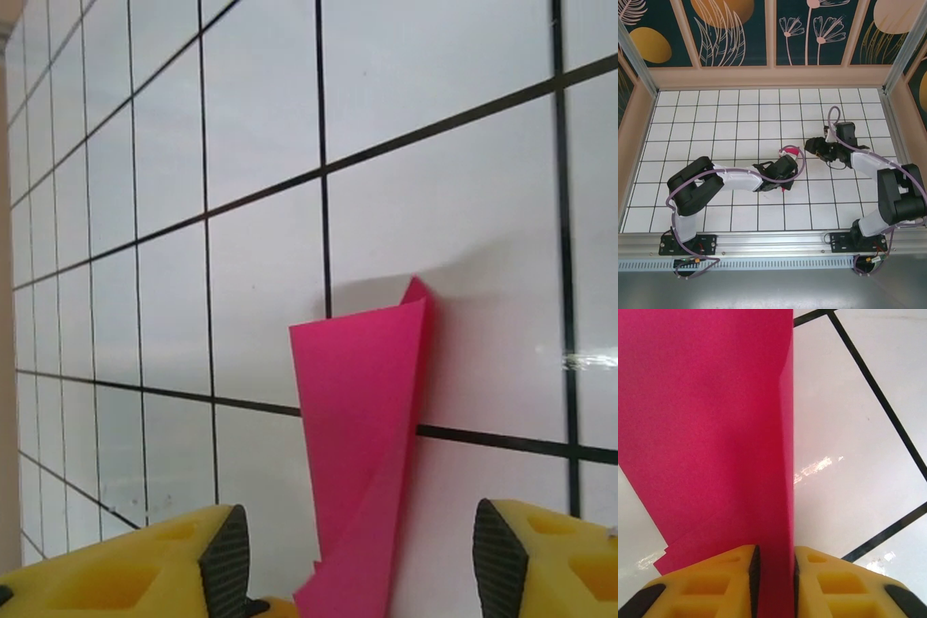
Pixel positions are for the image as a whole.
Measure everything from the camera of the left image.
The axial distance from the jaws to the folded paper at pixel (364, 436) is 0.095m.
With respect to the gripper tips, the lateral displacement of the folded paper at pixel (364, 436) is 0.003m right.
